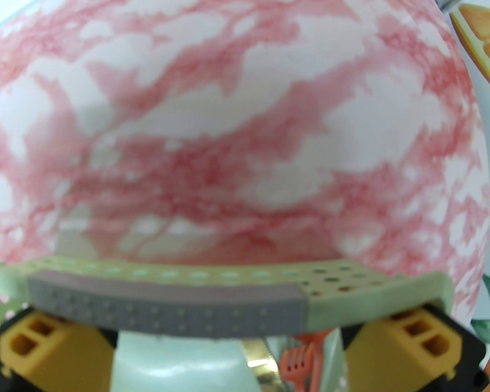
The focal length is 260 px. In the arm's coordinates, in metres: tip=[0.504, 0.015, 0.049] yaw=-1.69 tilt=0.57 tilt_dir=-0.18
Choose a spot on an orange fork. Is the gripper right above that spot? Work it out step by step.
Orange fork: pixel (298, 366)
Going straight down, the gripper lands at: (231, 280)
Error right in the image ~ 0.045 m
Error up in the image ~ -0.069 m
Image right, in the arm's axes = (cos(yaw), sin(yaw)) = (cos(-1.69), sin(-1.69)) = (-0.119, -0.993)
Image up, in the arm's axes = (-sin(yaw), cos(yaw)) = (0.993, -0.119)
Move = error right * image right + error up * image up = 0.045 * (-0.119, -0.993) + (-0.069) * (0.993, -0.119) = (-0.074, -0.036) m
Goal = tip + move = (0.504, 0.015) + (-0.074, -0.036) = (0.430, -0.021) m
Length of the move = sqrt((-0.074)**2 + (-0.036)**2) = 0.082 m
Lined up (within 0.02 m)? 0.082 >= 0.02, so no
